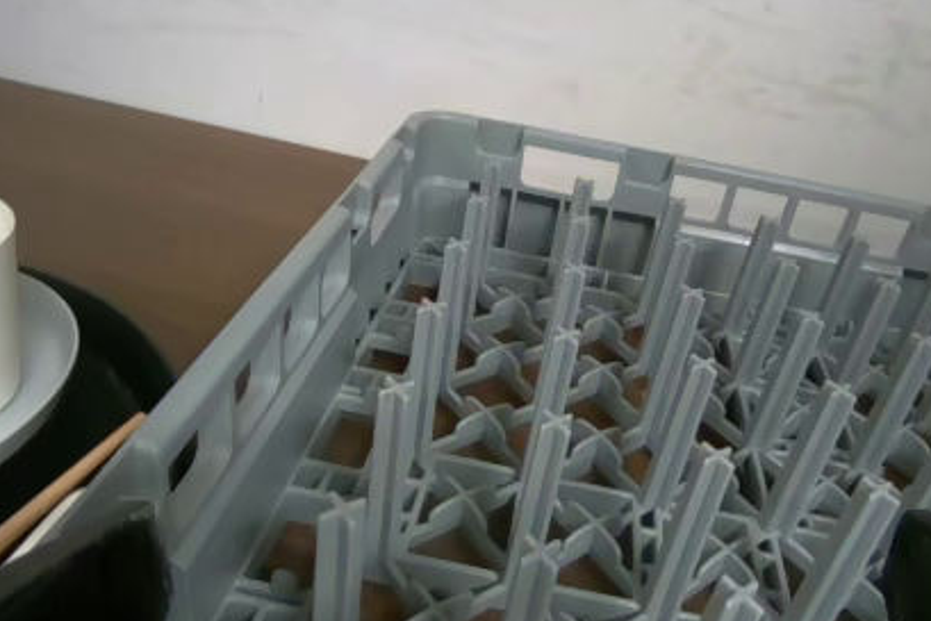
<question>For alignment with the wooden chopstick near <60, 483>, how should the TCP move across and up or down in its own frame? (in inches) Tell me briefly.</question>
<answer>It's 7.0in to the left and 4.8in down.</answer>
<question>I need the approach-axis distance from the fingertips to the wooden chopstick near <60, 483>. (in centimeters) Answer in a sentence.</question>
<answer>The axial distance from the jaws to the wooden chopstick near <60, 483> is 15.3cm.</answer>
